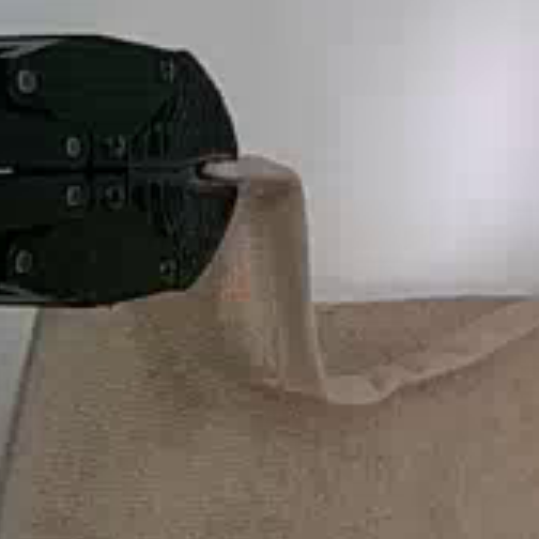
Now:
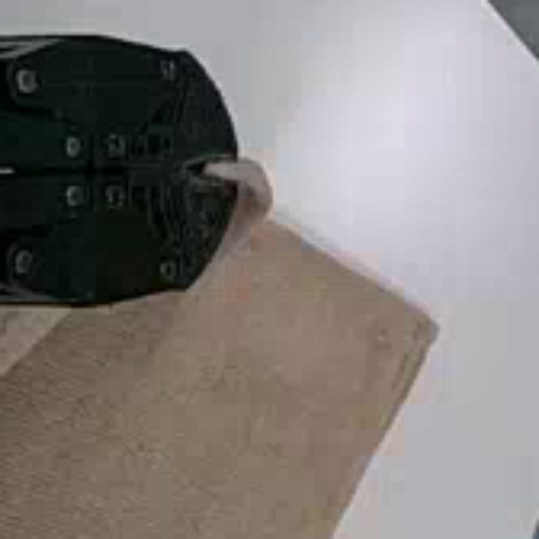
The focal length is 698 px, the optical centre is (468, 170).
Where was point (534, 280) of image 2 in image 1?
out of view
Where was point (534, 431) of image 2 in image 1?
out of view
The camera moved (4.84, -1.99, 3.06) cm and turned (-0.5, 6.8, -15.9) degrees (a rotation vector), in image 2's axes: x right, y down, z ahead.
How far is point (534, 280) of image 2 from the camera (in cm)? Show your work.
Match in image 1: out of view, so can't triangulate
Depth ~ 48.9 cm
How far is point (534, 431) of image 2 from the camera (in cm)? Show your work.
Match in image 1: out of view, so can't triangulate
Depth ~ 50.3 cm
